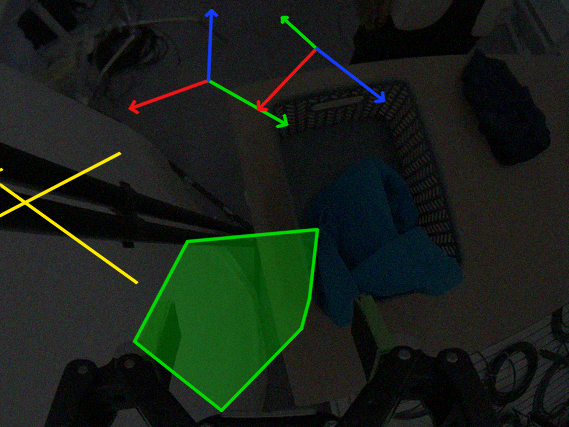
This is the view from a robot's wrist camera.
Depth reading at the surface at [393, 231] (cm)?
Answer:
39.7 centimeters
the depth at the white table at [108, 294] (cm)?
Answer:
56.4 centimeters
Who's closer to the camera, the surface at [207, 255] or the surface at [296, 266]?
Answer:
The surface at [296, 266]
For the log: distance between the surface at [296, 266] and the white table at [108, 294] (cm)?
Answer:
37.9 centimeters
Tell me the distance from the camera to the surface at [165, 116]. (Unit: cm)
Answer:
152.1 centimeters
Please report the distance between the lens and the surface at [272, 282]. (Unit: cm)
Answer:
53.8 centimeters
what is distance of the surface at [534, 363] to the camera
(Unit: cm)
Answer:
61.4 centimeters
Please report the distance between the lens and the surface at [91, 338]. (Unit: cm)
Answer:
45.4 centimeters
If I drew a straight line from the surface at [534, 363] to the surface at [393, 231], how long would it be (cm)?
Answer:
69.0 centimeters
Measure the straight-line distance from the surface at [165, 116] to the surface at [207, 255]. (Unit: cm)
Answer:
77.7 centimeters
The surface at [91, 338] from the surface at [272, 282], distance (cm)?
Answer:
33.5 centimeters
